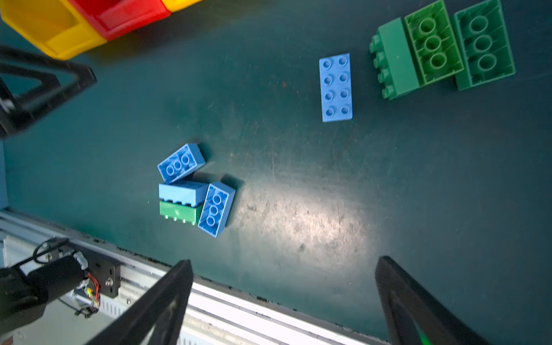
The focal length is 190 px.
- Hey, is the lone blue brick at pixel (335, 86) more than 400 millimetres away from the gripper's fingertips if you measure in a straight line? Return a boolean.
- false
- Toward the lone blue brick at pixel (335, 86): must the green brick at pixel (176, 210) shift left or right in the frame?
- right
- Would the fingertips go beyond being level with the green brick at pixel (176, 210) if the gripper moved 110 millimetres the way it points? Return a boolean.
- false
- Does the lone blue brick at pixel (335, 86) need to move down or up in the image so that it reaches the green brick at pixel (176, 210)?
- down
